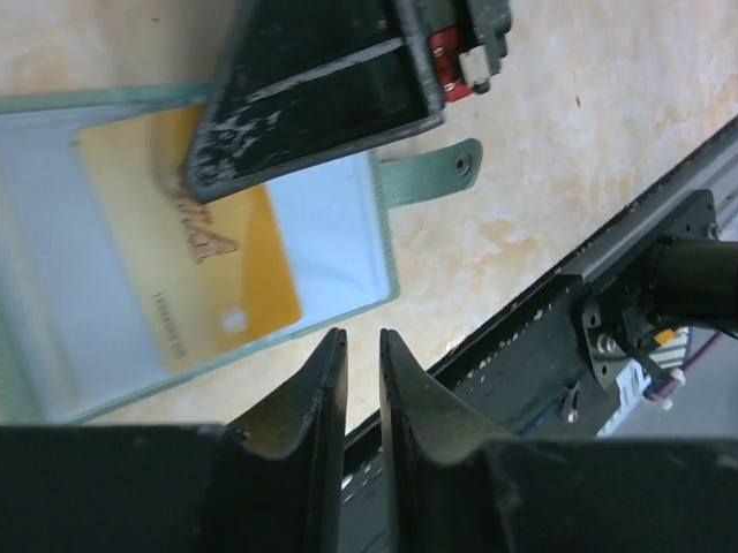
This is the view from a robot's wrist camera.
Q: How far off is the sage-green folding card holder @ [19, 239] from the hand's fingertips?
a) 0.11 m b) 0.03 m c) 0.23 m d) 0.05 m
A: a) 0.11 m
